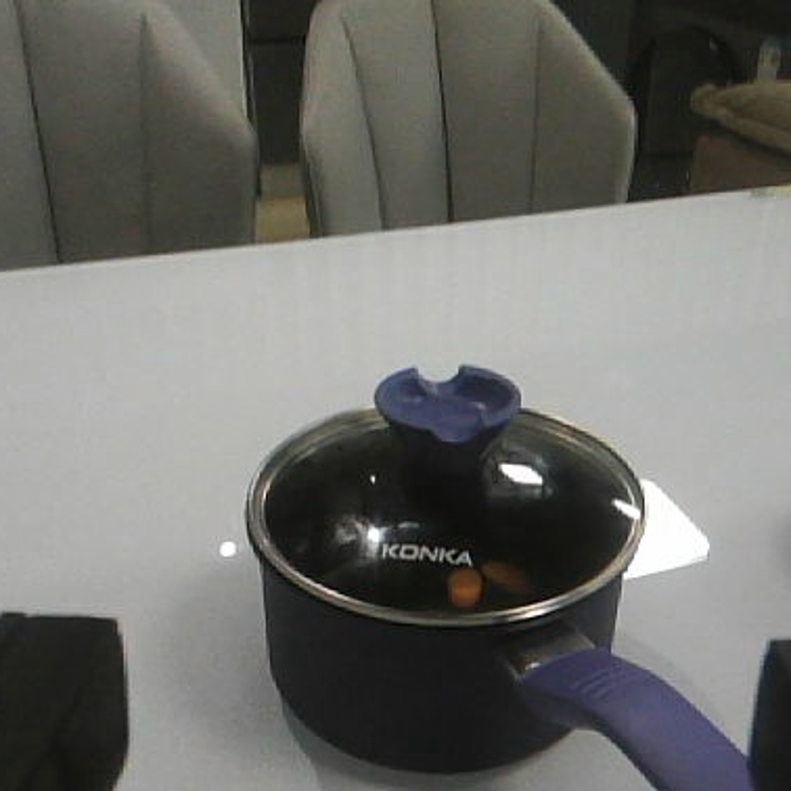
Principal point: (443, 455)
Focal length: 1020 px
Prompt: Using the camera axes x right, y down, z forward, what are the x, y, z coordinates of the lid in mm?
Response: (-2, 21, 413)

